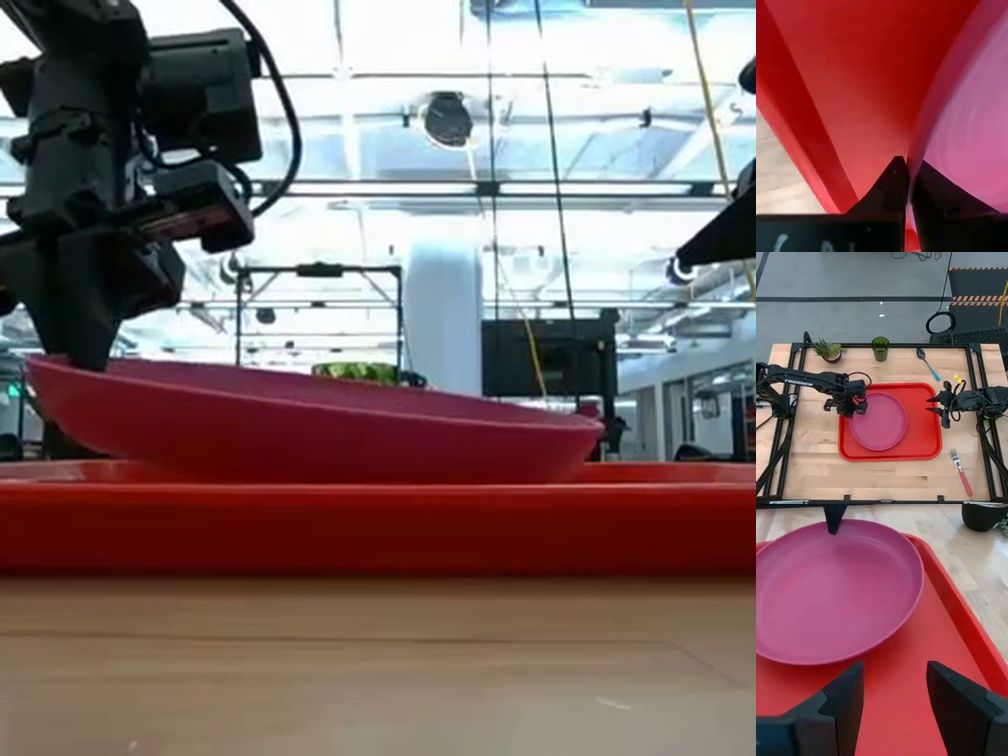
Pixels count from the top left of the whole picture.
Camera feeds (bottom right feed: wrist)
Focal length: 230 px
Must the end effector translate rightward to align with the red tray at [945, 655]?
Yes
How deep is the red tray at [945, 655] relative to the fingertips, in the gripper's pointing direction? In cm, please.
15.8 centimetres
